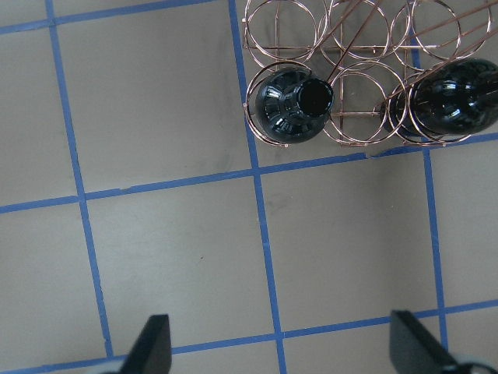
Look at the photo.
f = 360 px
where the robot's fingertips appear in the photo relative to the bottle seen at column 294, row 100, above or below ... Below.
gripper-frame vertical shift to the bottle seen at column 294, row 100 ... 11.0 cm up.
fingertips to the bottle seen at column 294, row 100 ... 17.2 cm.
